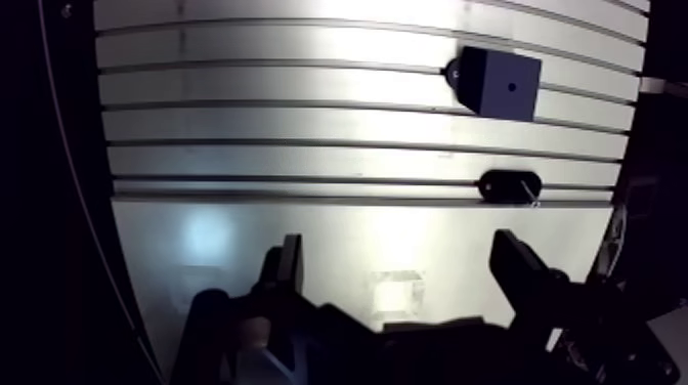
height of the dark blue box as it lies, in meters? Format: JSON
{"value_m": 0.071}
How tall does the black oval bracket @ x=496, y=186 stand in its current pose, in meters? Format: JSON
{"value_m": 0.030}
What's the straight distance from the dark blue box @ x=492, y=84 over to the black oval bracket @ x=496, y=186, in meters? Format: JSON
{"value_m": 0.170}
